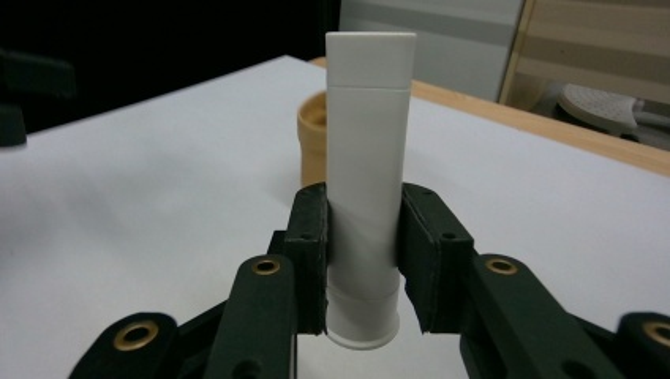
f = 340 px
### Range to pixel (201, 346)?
65 mm.

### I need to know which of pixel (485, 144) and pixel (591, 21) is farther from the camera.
Pixel (591, 21).

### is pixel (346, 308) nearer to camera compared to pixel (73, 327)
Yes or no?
Yes.

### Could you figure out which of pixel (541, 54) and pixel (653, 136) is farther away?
Pixel (653, 136).

